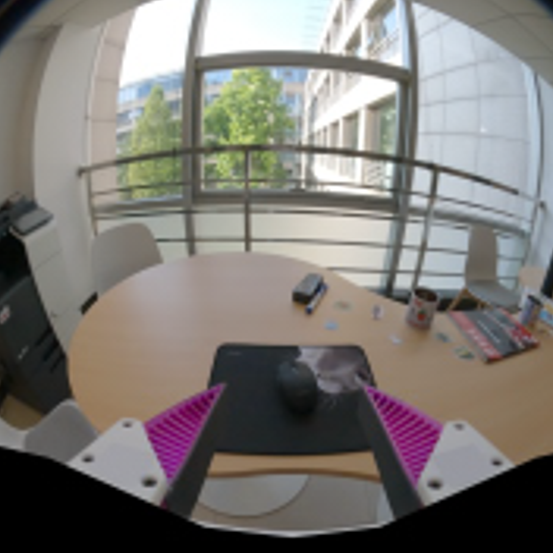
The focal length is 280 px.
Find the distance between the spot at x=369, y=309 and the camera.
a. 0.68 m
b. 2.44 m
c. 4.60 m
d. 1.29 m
a
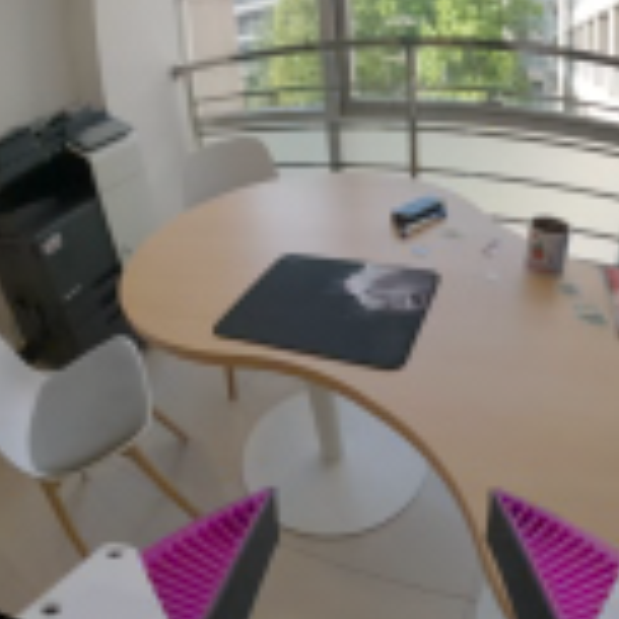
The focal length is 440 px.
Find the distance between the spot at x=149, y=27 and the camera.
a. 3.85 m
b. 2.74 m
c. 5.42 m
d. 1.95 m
d
